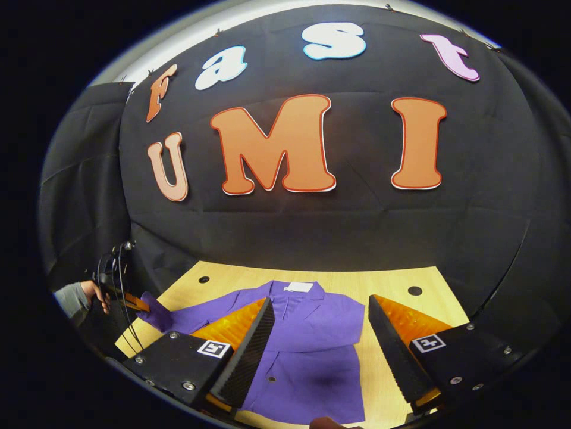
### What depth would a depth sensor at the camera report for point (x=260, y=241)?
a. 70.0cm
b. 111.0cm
a

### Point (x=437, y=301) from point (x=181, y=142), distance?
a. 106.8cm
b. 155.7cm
a

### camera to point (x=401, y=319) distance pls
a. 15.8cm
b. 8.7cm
b

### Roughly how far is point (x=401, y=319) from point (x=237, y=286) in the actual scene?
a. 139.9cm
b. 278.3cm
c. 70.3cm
c

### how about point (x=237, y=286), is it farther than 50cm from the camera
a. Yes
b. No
a

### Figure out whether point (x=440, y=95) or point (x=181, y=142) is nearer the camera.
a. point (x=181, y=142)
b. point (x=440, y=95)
b

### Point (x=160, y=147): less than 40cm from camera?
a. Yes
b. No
b

